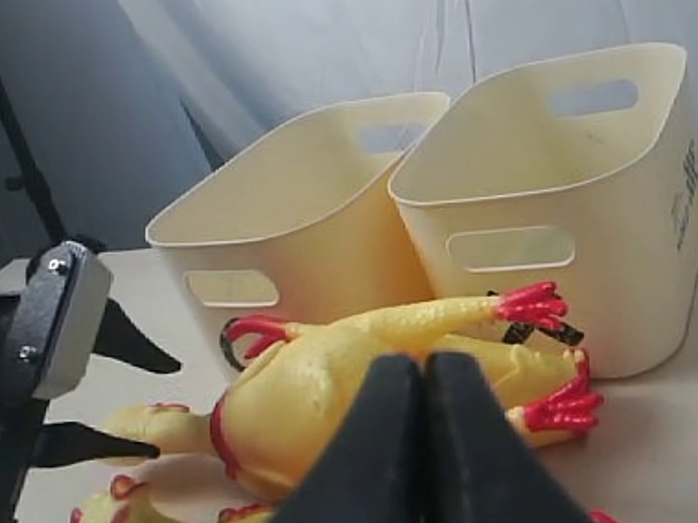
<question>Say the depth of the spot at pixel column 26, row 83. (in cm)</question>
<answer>142.5 centimeters</answer>
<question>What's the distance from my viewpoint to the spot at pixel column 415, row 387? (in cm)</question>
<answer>10.6 centimeters</answer>
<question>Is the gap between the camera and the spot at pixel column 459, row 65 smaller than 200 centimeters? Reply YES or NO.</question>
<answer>YES</answer>
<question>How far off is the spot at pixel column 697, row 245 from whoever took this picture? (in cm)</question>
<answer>62.7 centimeters</answer>
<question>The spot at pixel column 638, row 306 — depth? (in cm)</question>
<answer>53.7 centimeters</answer>
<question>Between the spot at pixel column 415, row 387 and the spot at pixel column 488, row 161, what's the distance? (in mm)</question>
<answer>626 millimeters</answer>
